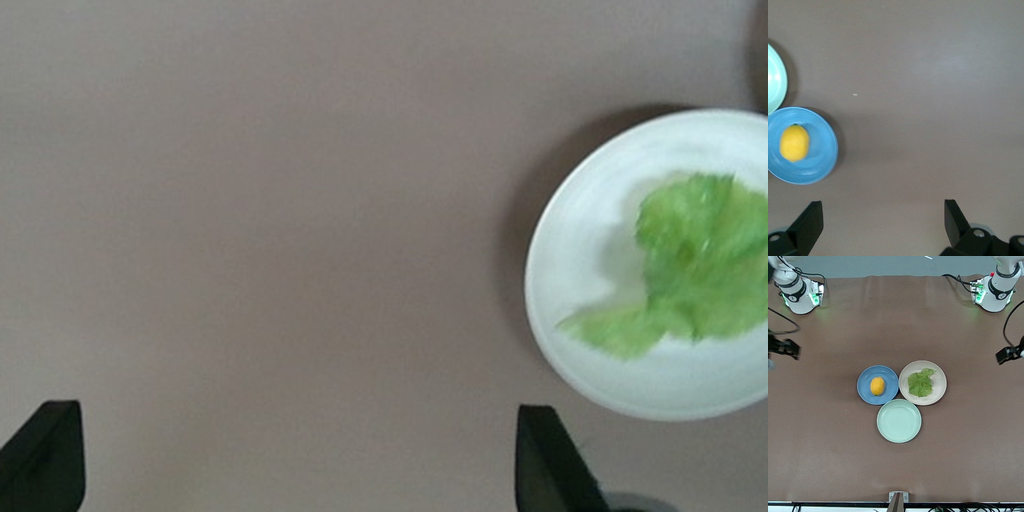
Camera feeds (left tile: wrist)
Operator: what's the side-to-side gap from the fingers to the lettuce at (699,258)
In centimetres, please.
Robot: Best guess: 25.3 centimetres right.
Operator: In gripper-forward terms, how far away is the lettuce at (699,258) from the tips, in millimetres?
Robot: About 338 millimetres along the axis.
